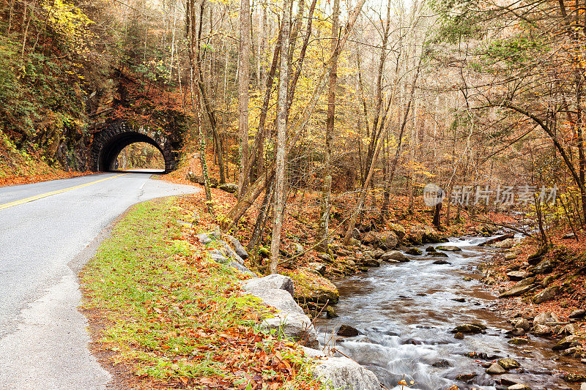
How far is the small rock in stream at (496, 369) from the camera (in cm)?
661.7
